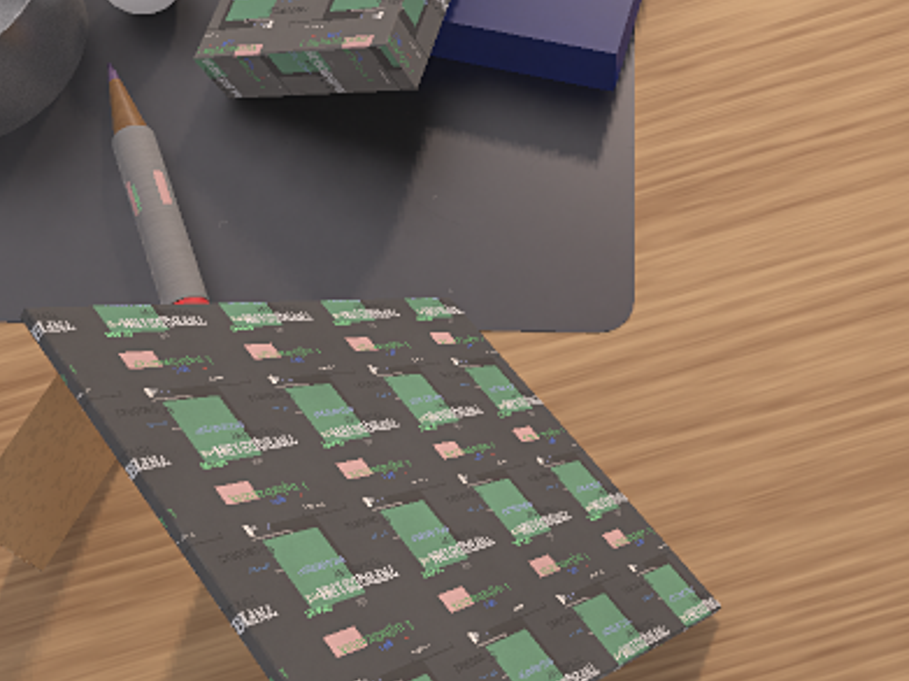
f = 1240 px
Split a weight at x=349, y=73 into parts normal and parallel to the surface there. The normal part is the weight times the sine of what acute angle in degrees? Around 0 degrees
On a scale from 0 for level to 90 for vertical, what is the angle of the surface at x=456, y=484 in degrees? Around 51 degrees
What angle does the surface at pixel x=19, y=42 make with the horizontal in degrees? Around 89 degrees
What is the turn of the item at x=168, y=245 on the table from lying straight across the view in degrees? Around 69 degrees
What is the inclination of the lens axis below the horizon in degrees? Around 65 degrees
